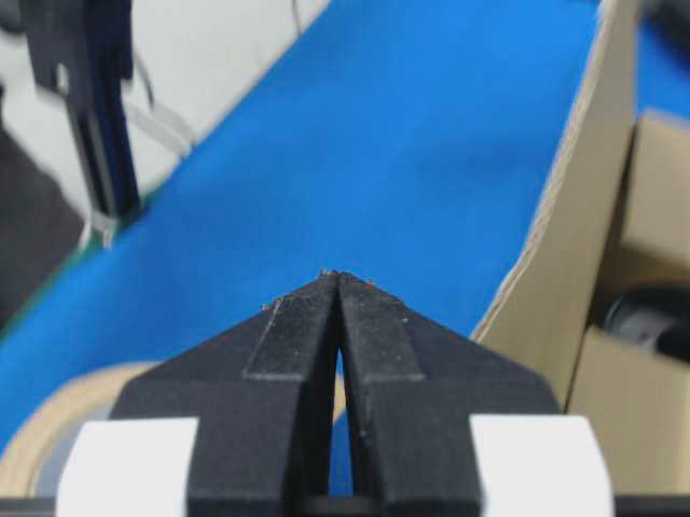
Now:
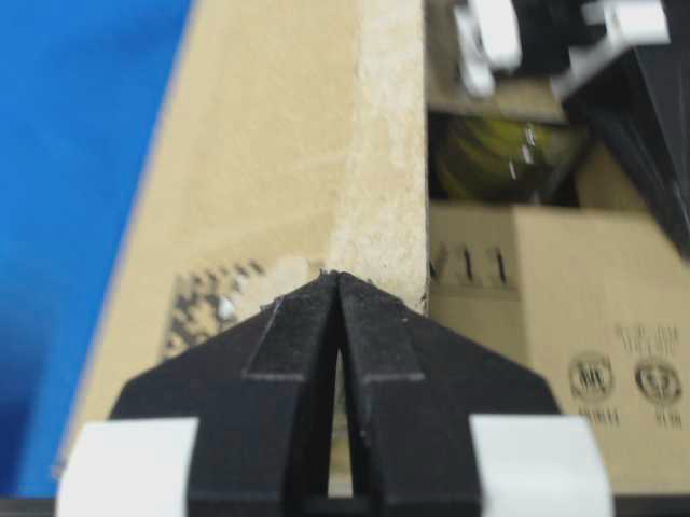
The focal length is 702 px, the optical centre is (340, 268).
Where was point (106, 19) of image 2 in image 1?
[447, 165]
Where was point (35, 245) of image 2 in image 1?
hidden
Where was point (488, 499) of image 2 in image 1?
on the gripper
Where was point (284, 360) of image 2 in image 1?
on the gripper
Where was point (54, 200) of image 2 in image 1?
hidden
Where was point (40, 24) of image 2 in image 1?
[392, 155]
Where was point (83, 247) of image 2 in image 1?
hidden
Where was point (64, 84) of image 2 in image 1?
[404, 214]
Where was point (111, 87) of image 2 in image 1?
[443, 227]
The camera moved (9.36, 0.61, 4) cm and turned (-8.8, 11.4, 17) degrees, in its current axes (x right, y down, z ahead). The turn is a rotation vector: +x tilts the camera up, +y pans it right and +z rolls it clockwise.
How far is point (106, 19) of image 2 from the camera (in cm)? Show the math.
In image 1: (447, 165)
Lens distortion: small
With the camera's turn undone = (447, 165) rotated by (8.8, -11.4, -17) degrees = (257, 47)
Shift in x = 257 − 106 = 151 px
Pixels from centre = 257 − 340 = -83 px
Depth = (focal length × move right − pixels from centre × move ahead) / shift = (702 × 9.36 − (-83) × 4) / 151 = (6570.72 − (-332)) / 151 = 6902.72 / 151 = 45.7 cm
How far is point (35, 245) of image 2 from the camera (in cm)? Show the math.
In image 1: hidden, so can't triangulate
Estimated depth ≈ 35.8 cm
